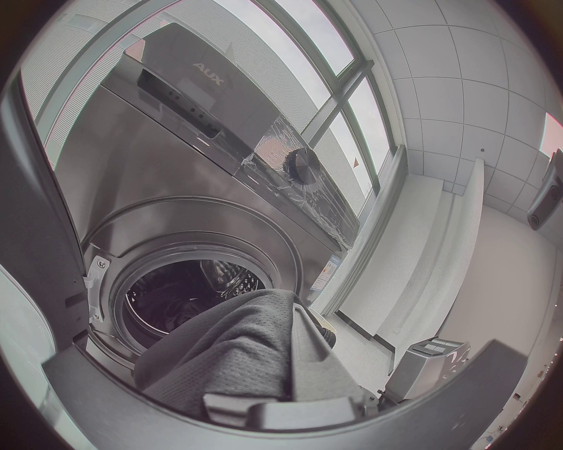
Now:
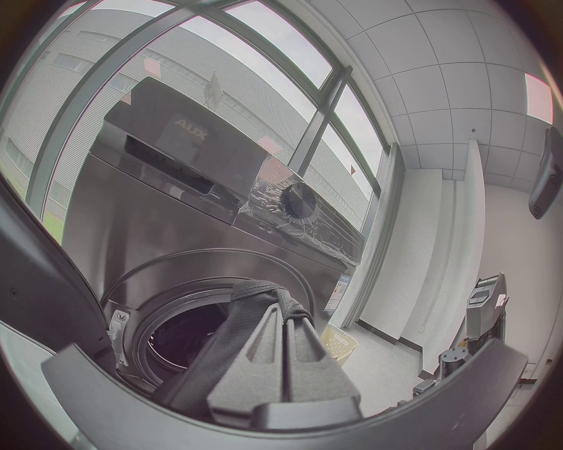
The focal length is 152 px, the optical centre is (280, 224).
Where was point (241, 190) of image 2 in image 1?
[248, 141]
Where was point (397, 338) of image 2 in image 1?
[372, 335]
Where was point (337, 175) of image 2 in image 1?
[339, 166]
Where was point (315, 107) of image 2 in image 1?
[329, 93]
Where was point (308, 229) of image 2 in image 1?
[308, 198]
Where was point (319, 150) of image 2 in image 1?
[324, 139]
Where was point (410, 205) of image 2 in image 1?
[406, 209]
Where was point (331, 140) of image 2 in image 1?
[338, 130]
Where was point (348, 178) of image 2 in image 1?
[348, 171]
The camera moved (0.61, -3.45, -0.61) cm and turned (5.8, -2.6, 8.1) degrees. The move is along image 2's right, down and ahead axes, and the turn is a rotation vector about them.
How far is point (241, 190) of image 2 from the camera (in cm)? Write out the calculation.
Same point in image 1: (248, 141)
Lens distortion: too large to triangulate
Estimated depth: about 18.7 cm
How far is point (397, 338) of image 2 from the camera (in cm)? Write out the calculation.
Same point in image 1: (372, 335)
Lens distortion: too large to triangulate
Estimated depth: about 145.8 cm
